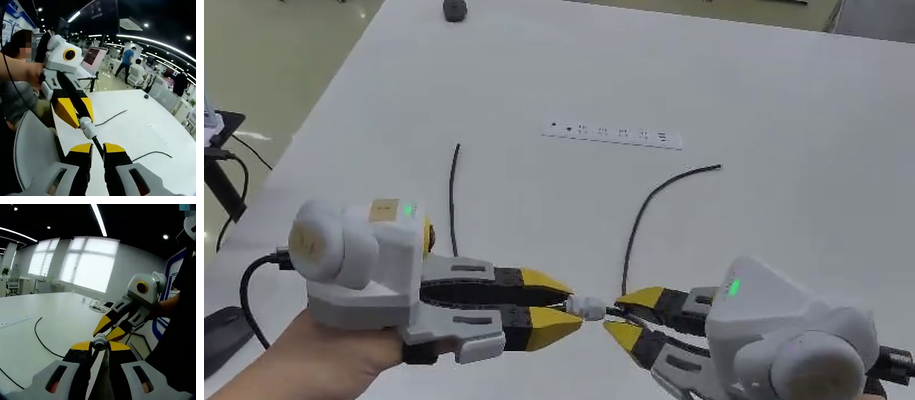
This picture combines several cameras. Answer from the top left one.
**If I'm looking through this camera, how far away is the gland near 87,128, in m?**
Looks like 0.111 meters.

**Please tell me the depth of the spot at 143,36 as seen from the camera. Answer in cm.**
Maybe 305.6 centimeters.

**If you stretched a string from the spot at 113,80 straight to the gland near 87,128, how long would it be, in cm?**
I get 358.5 centimeters.

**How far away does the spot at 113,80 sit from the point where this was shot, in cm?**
355.0 centimeters, roughly.

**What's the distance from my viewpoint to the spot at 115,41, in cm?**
Approximately 515.4 centimeters.

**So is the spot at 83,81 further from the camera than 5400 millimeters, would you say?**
No

